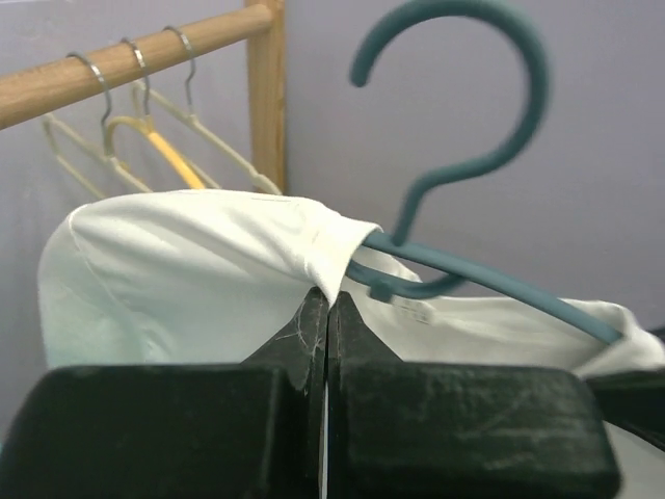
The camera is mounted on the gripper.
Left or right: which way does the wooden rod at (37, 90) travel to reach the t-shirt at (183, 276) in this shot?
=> Right
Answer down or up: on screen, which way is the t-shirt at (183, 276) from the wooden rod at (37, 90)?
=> Down
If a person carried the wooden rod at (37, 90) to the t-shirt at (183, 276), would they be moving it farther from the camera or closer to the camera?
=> Closer
